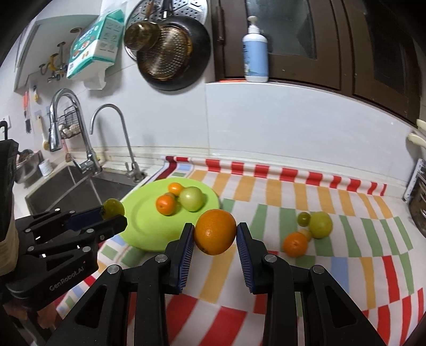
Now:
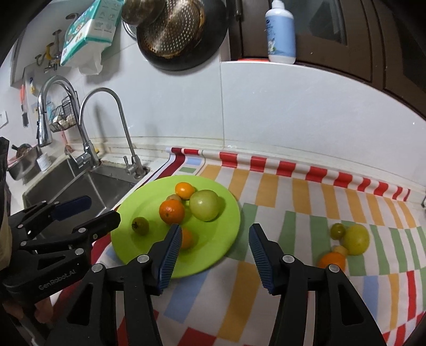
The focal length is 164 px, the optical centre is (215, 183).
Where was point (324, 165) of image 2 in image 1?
[295, 166]
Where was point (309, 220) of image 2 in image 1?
[279, 211]
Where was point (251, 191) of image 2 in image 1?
[230, 189]
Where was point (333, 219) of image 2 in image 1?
[301, 210]
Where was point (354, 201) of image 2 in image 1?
[325, 196]
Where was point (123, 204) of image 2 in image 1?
[126, 200]
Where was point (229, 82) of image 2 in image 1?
[212, 100]
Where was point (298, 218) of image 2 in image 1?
[269, 209]
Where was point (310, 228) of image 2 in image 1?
[279, 217]
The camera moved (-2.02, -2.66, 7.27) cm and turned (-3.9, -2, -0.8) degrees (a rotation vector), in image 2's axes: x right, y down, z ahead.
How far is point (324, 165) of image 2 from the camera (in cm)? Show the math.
Match in image 1: (295, 166)
Lens distortion: too large to triangulate
Depth ≈ 31.1 cm
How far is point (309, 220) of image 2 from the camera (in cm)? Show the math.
Match in image 1: (279, 211)
Lens distortion: too large to triangulate
Depth ≈ 24.8 cm
